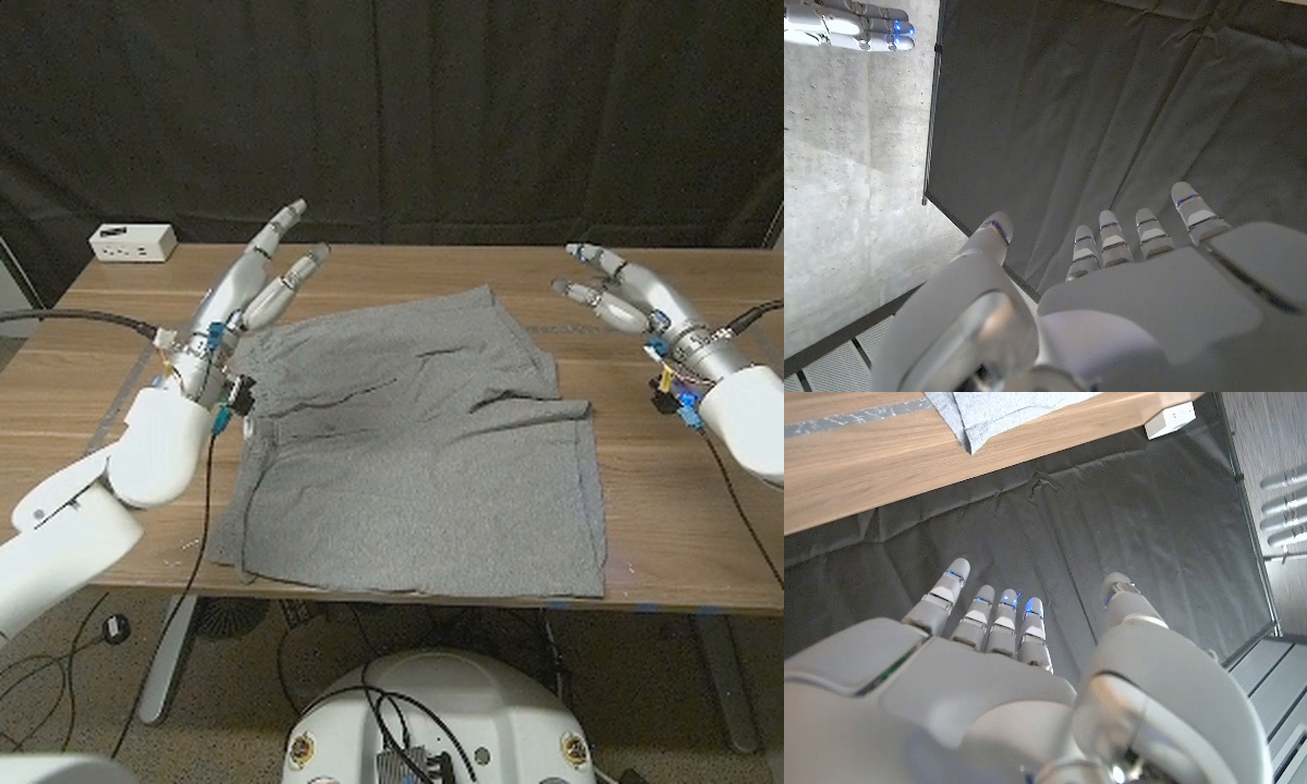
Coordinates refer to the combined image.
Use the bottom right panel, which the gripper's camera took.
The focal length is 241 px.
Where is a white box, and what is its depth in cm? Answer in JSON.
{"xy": [1170, 418], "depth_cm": 74.8}
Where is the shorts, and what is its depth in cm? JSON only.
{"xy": [996, 412], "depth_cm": 34.8}
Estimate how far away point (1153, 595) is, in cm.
76.7
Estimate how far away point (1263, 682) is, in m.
1.249
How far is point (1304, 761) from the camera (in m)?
1.004
